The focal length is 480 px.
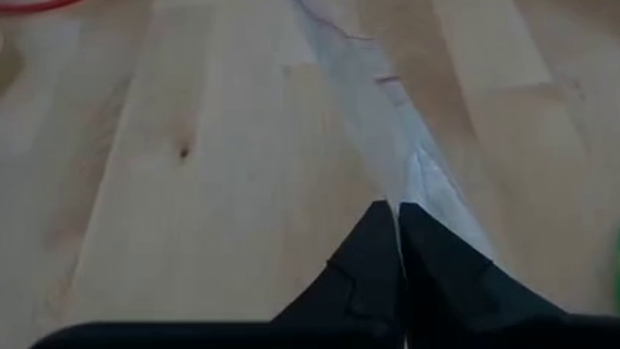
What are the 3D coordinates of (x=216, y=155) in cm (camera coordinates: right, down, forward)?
(-4.3, -0.9, 22.8)

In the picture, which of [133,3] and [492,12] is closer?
[492,12]

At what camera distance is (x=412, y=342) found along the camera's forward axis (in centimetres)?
8.5

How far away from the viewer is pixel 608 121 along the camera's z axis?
0.201 metres

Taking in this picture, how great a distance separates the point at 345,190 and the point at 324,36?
99mm

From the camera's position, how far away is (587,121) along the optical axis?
0.203 meters

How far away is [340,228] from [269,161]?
4.9 centimetres

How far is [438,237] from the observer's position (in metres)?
0.083

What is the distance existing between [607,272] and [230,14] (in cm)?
23.8

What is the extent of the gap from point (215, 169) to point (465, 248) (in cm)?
16.1

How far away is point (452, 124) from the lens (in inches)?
8.44

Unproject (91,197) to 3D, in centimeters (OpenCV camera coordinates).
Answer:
(-9.8, 1.0, 22.6)

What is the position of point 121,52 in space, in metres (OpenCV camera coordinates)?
(-0.110, -0.071, 0.287)

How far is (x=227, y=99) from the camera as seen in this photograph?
0.249 m

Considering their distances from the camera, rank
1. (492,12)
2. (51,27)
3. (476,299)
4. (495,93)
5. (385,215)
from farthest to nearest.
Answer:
(51,27), (492,12), (495,93), (385,215), (476,299)

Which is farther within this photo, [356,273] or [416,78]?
[416,78]

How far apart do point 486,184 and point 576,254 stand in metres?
0.042

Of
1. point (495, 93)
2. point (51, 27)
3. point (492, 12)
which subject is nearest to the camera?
point (495, 93)

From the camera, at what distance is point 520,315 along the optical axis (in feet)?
0.189

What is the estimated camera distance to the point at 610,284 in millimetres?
162

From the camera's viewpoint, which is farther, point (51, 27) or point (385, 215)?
point (51, 27)

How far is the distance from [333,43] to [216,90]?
66 millimetres

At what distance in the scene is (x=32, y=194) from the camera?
234 mm
